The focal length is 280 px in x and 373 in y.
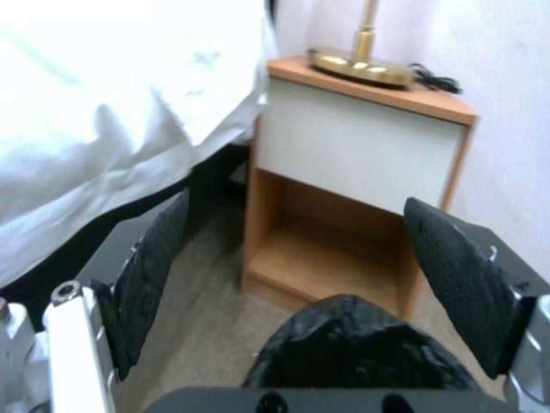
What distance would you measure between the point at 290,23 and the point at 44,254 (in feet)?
2.70

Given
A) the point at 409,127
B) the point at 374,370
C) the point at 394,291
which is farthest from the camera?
the point at 394,291

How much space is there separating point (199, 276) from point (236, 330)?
0.588ft

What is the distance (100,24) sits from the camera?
0.24m

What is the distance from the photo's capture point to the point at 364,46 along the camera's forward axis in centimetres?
59.5

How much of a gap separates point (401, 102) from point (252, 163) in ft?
1.01

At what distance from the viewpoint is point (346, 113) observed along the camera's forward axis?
52.0 centimetres

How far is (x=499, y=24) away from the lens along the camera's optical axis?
0.71 meters

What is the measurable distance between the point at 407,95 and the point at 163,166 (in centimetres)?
43.2

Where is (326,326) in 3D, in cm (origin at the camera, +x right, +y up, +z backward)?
(6.1, -10.6, -32.4)

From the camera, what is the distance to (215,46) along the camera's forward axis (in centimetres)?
30.6

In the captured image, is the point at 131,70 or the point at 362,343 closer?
the point at 131,70

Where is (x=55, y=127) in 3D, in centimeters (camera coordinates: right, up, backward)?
(-17.6, 4.7, -22.3)

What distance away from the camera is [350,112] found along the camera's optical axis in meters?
0.52

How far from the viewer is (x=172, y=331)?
0.63 metres

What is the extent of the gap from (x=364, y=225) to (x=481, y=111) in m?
0.40

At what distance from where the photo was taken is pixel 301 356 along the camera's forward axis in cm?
31.2

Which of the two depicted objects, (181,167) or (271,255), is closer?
(181,167)

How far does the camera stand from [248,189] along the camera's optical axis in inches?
25.27

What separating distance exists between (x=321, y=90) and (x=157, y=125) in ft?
1.04

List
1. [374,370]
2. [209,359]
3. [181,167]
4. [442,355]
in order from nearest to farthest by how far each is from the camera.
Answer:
1. [442,355]
2. [374,370]
3. [181,167]
4. [209,359]

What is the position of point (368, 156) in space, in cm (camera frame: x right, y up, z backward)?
(18.0, 6.9, -53.2)

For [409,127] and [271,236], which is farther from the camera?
[271,236]
